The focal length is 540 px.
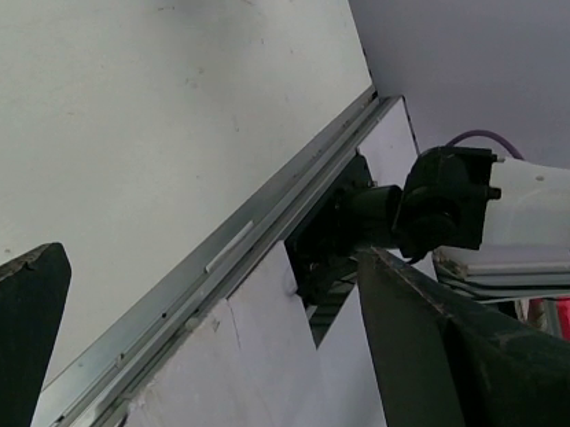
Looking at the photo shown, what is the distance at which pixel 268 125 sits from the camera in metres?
0.468

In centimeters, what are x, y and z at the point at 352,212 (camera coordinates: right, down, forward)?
(6.3, -0.2, 52.7)

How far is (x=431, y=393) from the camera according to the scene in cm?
9.9

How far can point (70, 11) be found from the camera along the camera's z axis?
29.4 cm

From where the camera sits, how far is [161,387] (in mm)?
325

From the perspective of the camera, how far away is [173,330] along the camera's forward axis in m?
0.348

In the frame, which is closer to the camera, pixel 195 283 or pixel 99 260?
pixel 99 260

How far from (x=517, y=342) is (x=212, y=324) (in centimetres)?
30.6

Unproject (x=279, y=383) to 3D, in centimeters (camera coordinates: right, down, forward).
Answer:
(-0.5, 13.8, 44.4)

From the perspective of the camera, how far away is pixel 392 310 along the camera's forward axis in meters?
0.122

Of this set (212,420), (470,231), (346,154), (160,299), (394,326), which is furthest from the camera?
(346,154)

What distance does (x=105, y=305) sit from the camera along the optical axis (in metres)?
0.298

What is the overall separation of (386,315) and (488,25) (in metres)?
0.651

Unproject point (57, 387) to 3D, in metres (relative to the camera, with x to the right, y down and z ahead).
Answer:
(-0.117, 0.089, 0.267)

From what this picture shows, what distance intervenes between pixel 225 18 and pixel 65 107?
0.188 m

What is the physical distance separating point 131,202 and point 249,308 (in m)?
0.136

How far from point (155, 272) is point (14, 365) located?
223 millimetres

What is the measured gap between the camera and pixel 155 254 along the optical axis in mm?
336

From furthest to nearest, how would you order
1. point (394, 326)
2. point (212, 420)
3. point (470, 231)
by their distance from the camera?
point (470, 231) → point (212, 420) → point (394, 326)

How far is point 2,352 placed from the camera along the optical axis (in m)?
0.106

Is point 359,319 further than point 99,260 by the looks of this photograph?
Yes

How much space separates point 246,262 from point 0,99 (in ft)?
0.737

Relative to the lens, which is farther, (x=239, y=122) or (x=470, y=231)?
(x=470, y=231)
